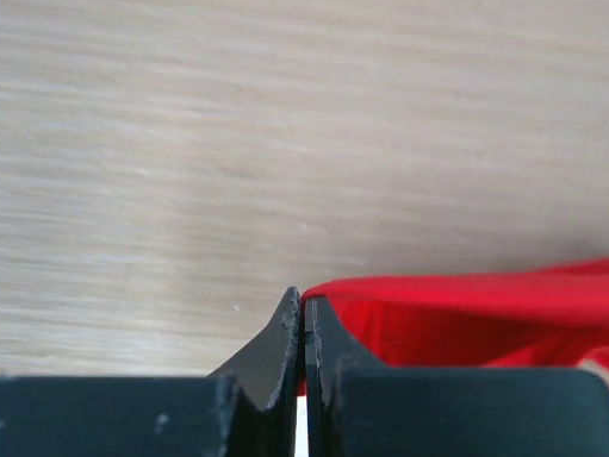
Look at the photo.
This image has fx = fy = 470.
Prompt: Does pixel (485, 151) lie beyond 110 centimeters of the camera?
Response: No

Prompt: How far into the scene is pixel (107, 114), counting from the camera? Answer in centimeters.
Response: Roughly 46.0 centimeters

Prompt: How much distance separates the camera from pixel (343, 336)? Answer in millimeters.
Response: Roughly 106 millimeters

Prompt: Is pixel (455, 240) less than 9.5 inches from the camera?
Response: No

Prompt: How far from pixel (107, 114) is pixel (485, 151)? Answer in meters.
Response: Roughly 0.377 meters

